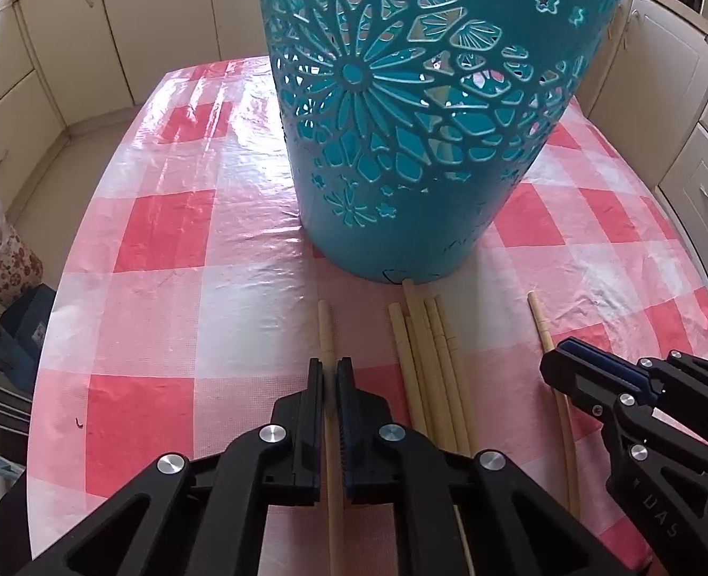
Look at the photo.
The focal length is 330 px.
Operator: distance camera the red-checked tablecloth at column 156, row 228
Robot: ~16cm.
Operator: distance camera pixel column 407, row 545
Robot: ~4cm.
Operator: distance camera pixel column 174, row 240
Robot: ~16cm.
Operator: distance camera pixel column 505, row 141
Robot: ~8cm.
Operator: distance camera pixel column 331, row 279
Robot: ~15cm.
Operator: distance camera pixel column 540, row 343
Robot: ~15cm.
